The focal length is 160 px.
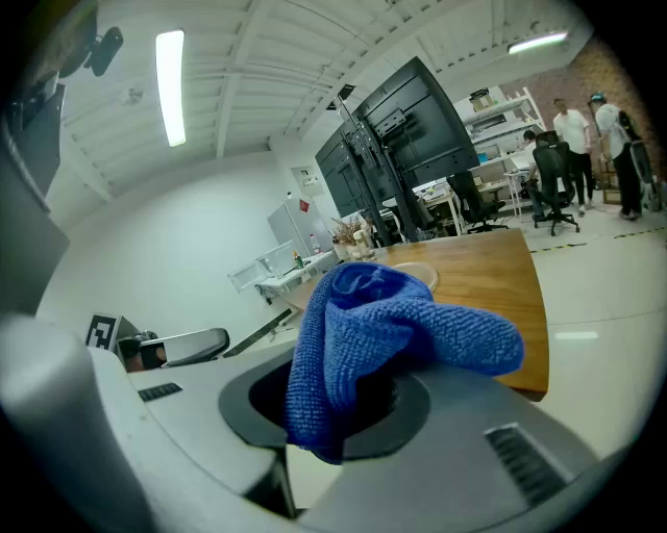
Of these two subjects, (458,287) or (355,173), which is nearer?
(458,287)

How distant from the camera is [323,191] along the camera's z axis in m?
2.675

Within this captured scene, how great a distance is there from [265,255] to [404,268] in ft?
3.789

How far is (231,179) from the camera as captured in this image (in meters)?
1.963

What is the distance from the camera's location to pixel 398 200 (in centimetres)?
82.9

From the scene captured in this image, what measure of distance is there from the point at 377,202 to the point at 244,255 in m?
1.882

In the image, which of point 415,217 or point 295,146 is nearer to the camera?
point 415,217

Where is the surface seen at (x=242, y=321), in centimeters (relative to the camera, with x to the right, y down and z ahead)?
(-127.7, 82.3, 198.5)

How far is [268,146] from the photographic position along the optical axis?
226.6 cm

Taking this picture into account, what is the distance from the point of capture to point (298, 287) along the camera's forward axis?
0.908m

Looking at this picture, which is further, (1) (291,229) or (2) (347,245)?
(1) (291,229)

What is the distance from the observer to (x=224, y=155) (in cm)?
189.7

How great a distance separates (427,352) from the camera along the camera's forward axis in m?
0.064

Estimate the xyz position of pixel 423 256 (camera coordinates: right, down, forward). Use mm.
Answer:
(348, -26, 548)

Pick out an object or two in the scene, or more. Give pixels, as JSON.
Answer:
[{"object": "plate", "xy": [417, 274]}]

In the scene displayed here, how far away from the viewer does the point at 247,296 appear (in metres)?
2.046

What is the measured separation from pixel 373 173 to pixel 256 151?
2.326 metres

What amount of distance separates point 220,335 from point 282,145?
3.172 metres
